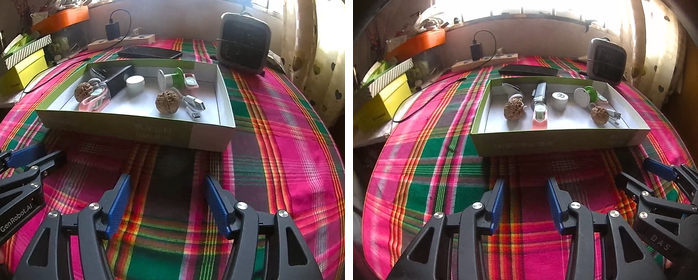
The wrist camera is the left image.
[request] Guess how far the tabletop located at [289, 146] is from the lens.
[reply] 15.2 centimetres
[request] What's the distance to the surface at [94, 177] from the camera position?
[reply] 12.4 centimetres
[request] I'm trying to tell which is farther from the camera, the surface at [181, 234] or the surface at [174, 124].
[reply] The surface at [174, 124]
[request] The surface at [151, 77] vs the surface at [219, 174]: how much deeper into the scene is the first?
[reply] 10.8 centimetres
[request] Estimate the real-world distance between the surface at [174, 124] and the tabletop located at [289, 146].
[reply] 15.6 centimetres
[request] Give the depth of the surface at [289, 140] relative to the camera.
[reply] 15.9 centimetres
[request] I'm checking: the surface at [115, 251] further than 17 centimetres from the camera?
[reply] No
